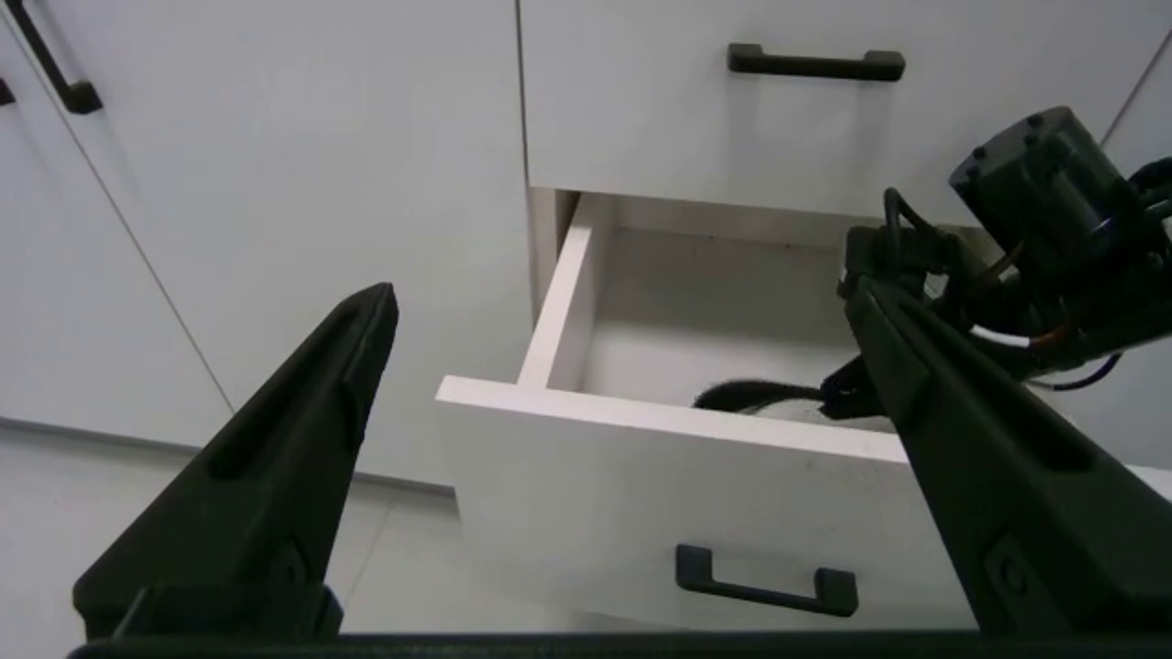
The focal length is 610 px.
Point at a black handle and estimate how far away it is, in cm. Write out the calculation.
Pixel: (817, 66)
Edges: (727, 58), (903, 67)
Span in pixels = sqrt((903 - 727)^2 + (67 - 58)^2) = 176 px
Actual span: about 10.1 cm
Depth = focal length * actual span / span in pixels = 610 * 10.1 / 176 = 35.0 cm
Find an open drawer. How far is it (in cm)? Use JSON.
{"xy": [735, 531], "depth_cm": 33.3}
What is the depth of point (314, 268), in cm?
53.6
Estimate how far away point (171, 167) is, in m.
0.494
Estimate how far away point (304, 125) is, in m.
0.449
